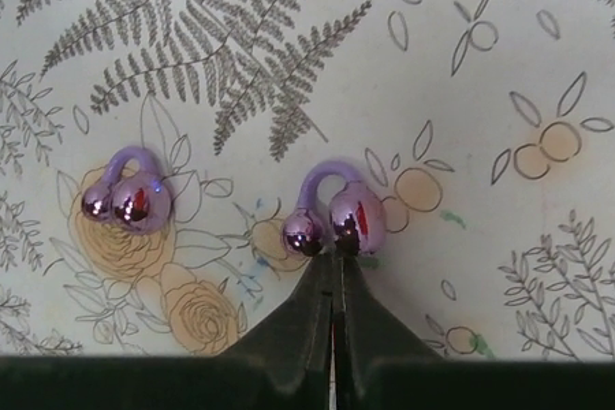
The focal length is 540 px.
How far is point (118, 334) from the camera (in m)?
0.185
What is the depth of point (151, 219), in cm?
15.8
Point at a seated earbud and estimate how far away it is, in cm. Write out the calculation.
Pixel: (137, 201)
Opposite edges: (119, 224), (144, 148)
Size in the image = sqrt((144 - 119)^2 + (224 - 148)^2) = 80 px
Real size ≈ 2.4 cm
Distance from the camera = focal length * real size / size in the image = 540 * 2.4 / 80 = 16.2 cm
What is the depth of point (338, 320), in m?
0.098
